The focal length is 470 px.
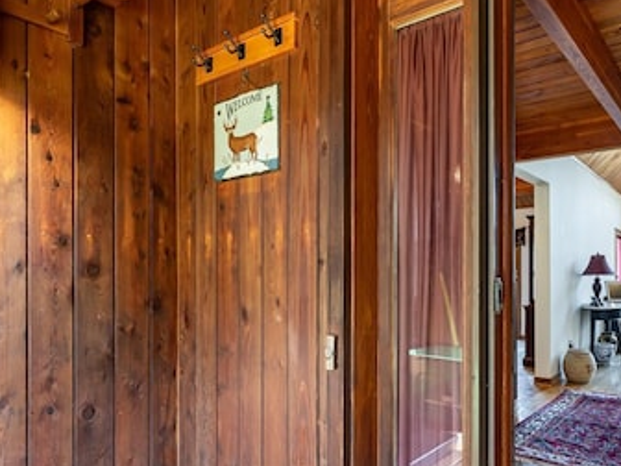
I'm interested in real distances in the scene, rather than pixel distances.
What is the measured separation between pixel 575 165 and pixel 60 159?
6.62m

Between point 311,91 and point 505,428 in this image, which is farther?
point 311,91

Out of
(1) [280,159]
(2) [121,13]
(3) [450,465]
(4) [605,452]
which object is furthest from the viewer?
(4) [605,452]

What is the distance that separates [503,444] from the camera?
1.02m

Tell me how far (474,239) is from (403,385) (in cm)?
58

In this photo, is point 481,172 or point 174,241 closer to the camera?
point 481,172

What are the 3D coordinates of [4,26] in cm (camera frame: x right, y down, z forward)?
(-85, -58, 161)

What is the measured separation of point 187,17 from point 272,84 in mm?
565

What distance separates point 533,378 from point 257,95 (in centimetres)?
523

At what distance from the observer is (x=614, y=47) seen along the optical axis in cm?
279

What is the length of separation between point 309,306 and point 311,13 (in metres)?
0.87

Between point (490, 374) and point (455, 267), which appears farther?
point (455, 267)

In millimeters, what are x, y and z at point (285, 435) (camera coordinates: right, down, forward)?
(-64, 640, 1448)

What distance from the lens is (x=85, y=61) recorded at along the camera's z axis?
1.75m

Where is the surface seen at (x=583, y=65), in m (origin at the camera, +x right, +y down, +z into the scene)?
(1.58, -0.96, 2.52)

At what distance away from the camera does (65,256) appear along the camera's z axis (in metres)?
1.66

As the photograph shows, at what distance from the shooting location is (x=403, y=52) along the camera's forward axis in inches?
58.0

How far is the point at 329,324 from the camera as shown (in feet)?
4.37

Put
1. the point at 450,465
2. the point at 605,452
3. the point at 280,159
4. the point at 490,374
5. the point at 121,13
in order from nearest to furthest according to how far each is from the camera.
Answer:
1. the point at 490,374
2. the point at 450,465
3. the point at 280,159
4. the point at 121,13
5. the point at 605,452

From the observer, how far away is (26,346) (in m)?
1.57

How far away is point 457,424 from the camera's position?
1.27 m

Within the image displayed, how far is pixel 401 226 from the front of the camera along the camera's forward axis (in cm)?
142

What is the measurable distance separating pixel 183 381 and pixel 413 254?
3.33 ft
